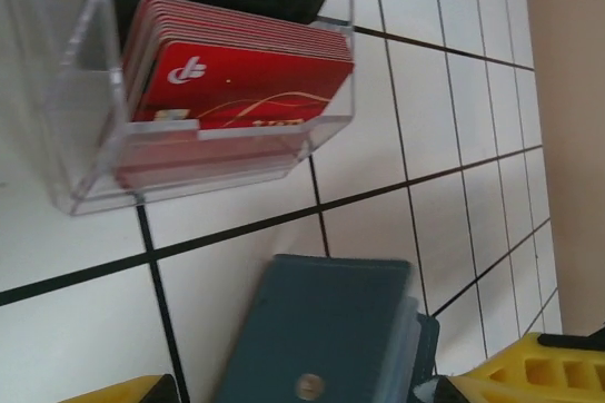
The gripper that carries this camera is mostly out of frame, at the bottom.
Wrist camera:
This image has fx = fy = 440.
The off-center distance of the holder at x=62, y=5 from the gripper centerline is 8 cm to the left.
